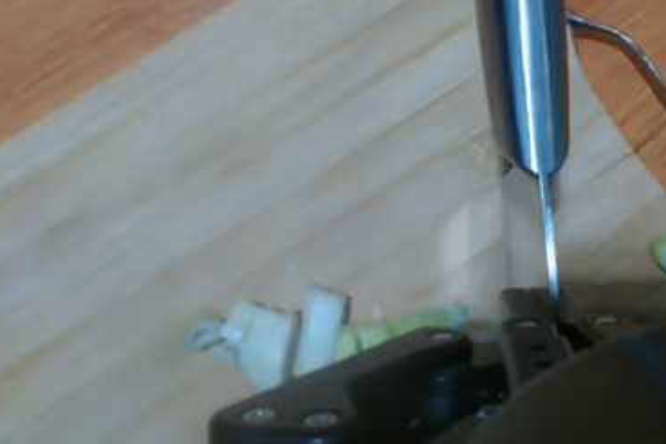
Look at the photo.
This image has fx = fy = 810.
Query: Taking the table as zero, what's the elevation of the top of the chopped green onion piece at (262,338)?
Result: 2.5 centimeters
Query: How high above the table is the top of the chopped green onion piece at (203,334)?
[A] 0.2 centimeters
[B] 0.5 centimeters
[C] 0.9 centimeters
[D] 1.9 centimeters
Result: D
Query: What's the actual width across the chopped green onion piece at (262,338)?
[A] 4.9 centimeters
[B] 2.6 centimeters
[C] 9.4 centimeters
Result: B
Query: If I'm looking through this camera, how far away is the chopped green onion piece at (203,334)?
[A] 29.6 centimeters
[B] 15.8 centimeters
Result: A
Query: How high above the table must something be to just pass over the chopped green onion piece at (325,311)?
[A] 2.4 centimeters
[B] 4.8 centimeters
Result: A
